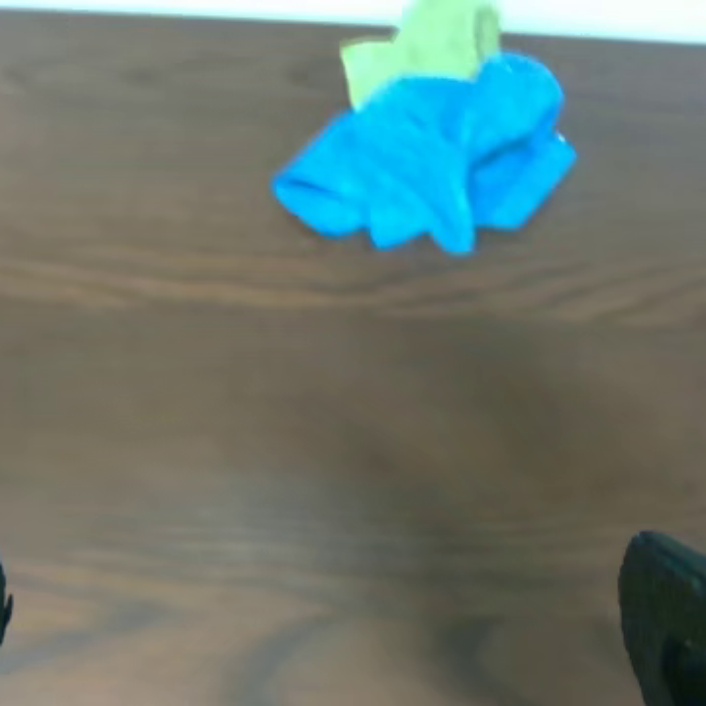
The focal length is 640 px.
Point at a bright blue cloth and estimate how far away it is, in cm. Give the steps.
Pixel: (440, 163)
Edges: (313, 229), (561, 99)
Size in the image = √((561 - 313)² + (229 - 99)²) = 280 px
Actual size ≈ 18.8 cm
Depth = focal length · actual size / size in the image = 640 · 18.8 / 280 = 43.0 cm
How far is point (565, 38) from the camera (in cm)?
60.5
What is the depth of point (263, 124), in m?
0.51
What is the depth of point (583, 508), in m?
0.33
